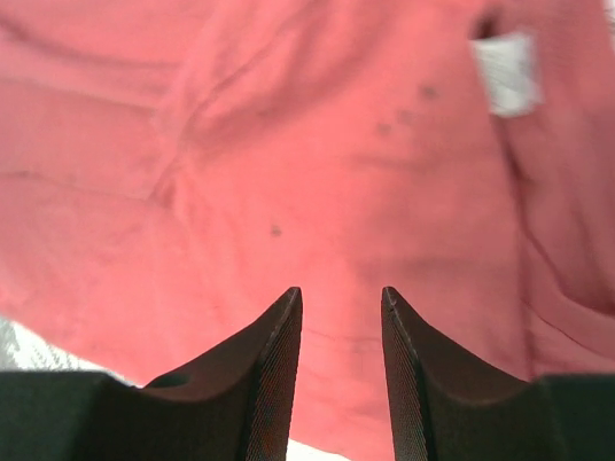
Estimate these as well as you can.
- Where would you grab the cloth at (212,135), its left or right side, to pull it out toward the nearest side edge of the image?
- left
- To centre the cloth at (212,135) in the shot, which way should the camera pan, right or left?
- left
